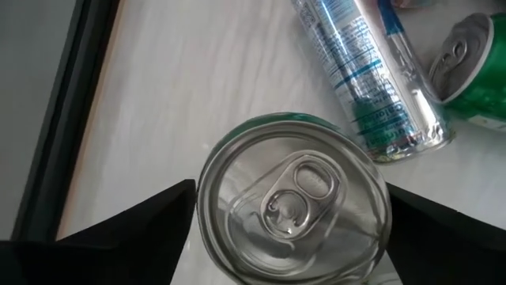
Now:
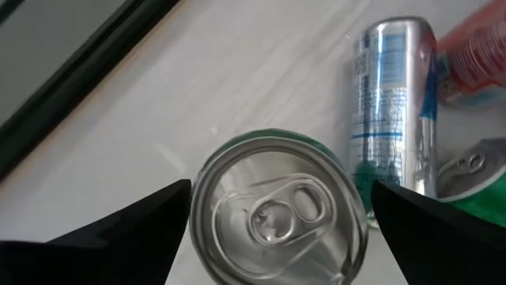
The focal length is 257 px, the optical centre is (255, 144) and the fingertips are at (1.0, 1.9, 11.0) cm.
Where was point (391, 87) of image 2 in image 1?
[347, 22]
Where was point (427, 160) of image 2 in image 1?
[414, 71]
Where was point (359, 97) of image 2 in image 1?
[322, 47]
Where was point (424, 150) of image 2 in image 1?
[407, 64]
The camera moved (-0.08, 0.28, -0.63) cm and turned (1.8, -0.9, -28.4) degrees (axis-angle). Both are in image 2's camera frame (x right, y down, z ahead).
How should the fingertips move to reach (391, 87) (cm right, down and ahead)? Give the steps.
In image 1: (347, 22)
Lens distortion: small
Corrected for the turn = (347, 22) rotated by (-1.8, 0.9, 28.4) degrees = (395, 89)
Shift in x = 395 − 391 = 4 px, too small to triangulate
Estimated depth ≈ 15.2 cm
Right of the camera ≈ 8.2 cm
Down from the camera ≈ -3.4 cm
Offset = (right, down, depth) − fingertips = (8.2, -3.4, 15.2) − (1.0, 1.9, 11.0) = (7.2, -5.3, 4.2) cm
Between the fingers? no
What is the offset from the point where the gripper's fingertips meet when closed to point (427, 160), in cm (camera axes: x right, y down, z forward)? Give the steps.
In image 1: (414, 71)
Lens distortion: small
Corrected for the turn = (414, 71) rotated by (-1.8, 0.9, 28.4) degrees = (433, 164)
Shift in x = 433 − 427 = 6 px, too small to triangulate
Estimated depth ≈ 14.3 cm
Right of the camera = (x − centre x) × depth / focal length = (427 − 255) × 14.3 / 257 = 9.6 cm
Down from the camera = (y − centre y) × depth / focal length = (160 − 144) × 14.3 / 257 = 0.9 cm
Offset = (right, down, depth) − fingertips = (9.6, 0.9, 14.3) − (1.0, 1.9, 11.0) = (8.6, -1.0, 3.3) cm
Between the fingers? no
